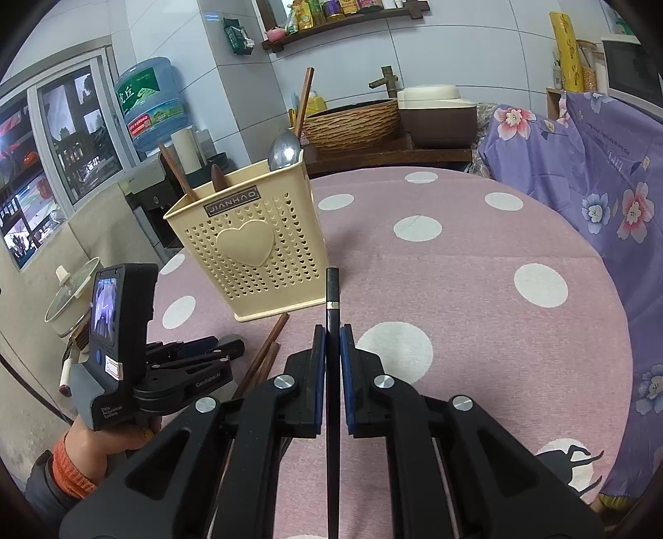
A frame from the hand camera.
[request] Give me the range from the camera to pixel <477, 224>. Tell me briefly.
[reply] Pixel <477, 224> sits about 32.0 cm away.
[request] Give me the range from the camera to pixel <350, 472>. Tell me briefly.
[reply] Pixel <350, 472> sits about 13.9 cm away.
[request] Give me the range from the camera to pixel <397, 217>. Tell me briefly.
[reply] Pixel <397, 217> sits about 38.7 cm away.
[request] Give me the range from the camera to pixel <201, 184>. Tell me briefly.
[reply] Pixel <201, 184> sits about 79.3 cm away.
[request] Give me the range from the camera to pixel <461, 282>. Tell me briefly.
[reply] Pixel <461, 282> sits about 25.1 cm away.
